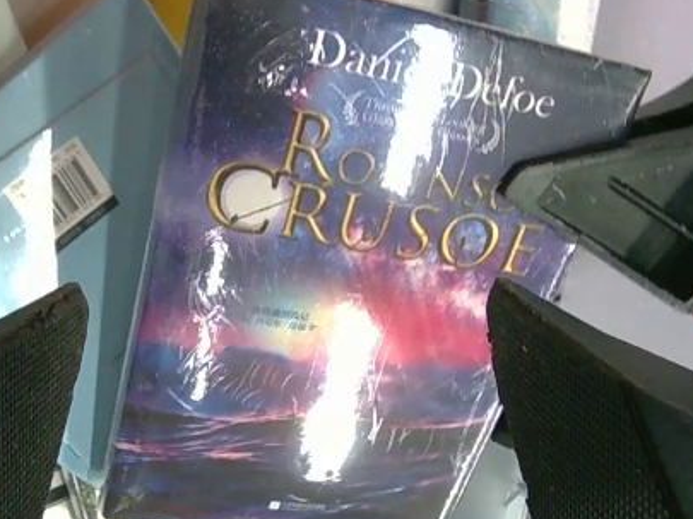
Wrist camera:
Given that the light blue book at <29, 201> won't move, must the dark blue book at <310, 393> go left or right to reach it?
left

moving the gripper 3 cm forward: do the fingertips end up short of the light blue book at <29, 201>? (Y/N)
Y

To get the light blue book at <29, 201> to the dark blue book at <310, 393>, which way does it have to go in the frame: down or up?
down

